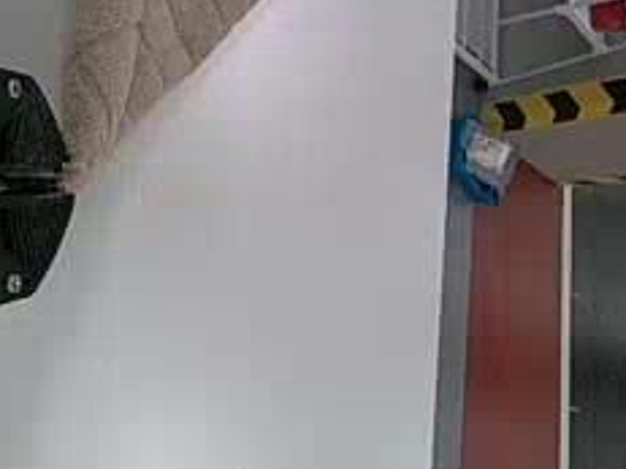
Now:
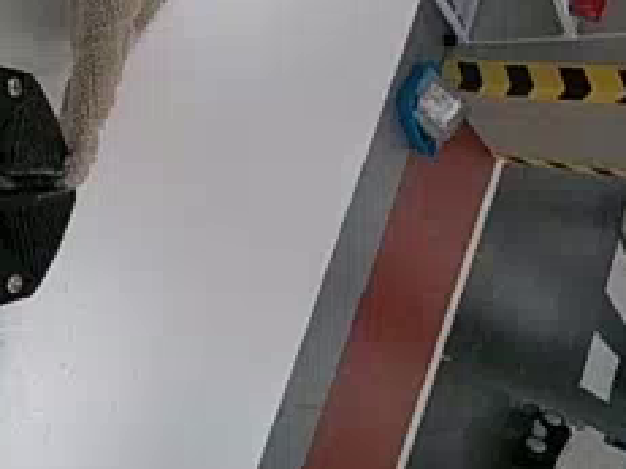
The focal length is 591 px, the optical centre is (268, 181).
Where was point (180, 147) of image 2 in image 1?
[257, 319]
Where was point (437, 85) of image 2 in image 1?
[481, 134]
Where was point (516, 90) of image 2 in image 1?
[562, 116]
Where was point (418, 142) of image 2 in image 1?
[479, 193]
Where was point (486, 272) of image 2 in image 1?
[589, 305]
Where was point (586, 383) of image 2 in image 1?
out of view
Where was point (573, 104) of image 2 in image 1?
out of view
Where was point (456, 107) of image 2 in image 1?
[507, 149]
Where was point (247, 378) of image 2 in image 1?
out of view
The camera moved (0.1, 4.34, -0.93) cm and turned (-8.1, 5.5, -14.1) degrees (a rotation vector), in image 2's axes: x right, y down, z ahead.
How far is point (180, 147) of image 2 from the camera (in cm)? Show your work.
Same point in image 1: (257, 319)
Lens distortion: small
With the camera's turn undone = (257, 319) rotated by (8.1, -5.5, 14.1) degrees = (178, 221)
Shift in y = 221 - 147 = 74 px
Pixels from centre = 221 - 181 = 40 px
Depth = (focal length * move down - pixels from centre * move ahead) / shift = (591 * 4.34 - 40 * (-0.93)) / 74 = (2564.94 - (-37.2)) / 74 = 2602.14 / 74 = 35.2 cm
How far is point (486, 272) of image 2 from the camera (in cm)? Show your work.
Same point in image 1: (589, 305)
Lens distortion: small
With the camera's turn undone = (589, 305) rotated by (8.1, -5.5, 14.1) degrees = (485, 279)
Shift in y = 279 - 272 = 7 px, too small to triangulate
Estimated depth: about 314.9 cm
